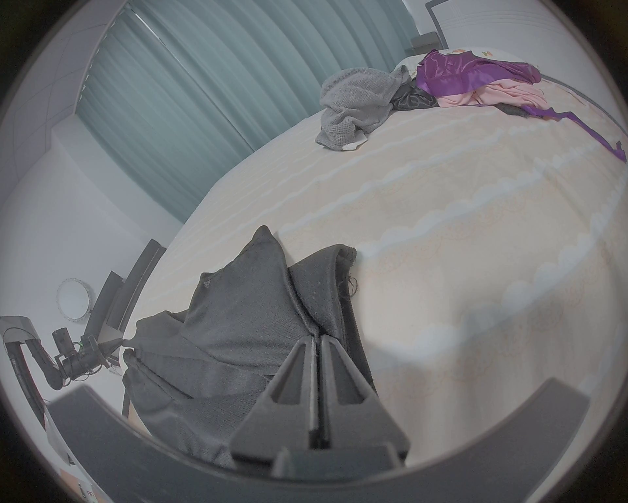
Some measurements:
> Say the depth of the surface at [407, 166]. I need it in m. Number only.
0.161
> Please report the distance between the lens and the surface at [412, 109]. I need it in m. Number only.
0.255
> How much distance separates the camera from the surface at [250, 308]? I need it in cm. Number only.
14.2
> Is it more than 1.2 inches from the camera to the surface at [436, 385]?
Yes.
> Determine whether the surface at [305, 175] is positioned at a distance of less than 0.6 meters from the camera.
Yes.
